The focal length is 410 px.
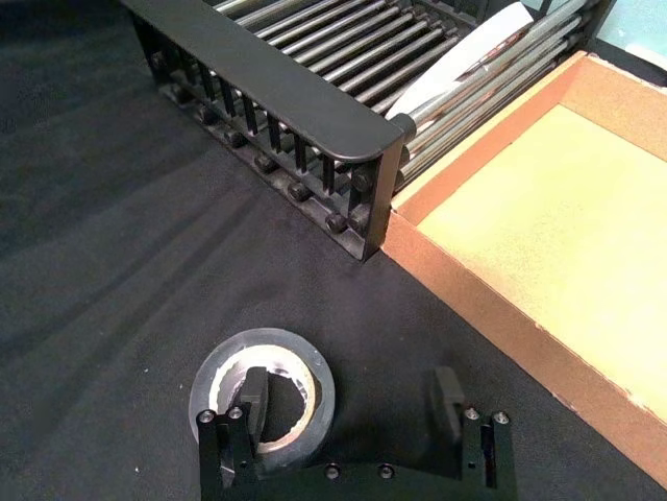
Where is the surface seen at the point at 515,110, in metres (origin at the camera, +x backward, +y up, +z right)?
(-0.246, 0.088, 0.108)

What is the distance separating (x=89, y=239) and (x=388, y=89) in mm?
225

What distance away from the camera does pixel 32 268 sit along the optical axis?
225 millimetres

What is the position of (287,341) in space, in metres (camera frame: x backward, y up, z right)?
(-0.179, -0.037, -0.021)

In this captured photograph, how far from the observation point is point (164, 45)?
0.908 ft

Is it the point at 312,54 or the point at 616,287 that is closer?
the point at 616,287

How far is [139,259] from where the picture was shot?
229 millimetres

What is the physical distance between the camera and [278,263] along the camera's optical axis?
0.229 meters

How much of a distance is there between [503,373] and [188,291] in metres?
0.166

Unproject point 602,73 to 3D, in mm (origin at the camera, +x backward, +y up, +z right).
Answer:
(-276, 124, 181)

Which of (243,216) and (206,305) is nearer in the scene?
(206,305)

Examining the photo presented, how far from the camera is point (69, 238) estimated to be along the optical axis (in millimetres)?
237

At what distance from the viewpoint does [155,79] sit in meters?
0.307

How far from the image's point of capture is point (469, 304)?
7.92 inches

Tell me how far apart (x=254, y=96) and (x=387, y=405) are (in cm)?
14.9

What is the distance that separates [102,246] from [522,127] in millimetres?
278

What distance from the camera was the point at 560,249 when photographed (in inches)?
9.27

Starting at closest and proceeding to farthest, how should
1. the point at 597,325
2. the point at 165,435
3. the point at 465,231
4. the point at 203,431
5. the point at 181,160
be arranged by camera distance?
the point at 203,431 < the point at 165,435 < the point at 597,325 < the point at 465,231 < the point at 181,160

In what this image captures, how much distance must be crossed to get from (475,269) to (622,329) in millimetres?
78

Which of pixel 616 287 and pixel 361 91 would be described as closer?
pixel 616 287

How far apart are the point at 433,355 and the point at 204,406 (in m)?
0.108

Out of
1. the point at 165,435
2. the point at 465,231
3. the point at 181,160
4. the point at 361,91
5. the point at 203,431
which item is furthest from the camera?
the point at 361,91

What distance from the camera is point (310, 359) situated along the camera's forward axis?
6.86 inches
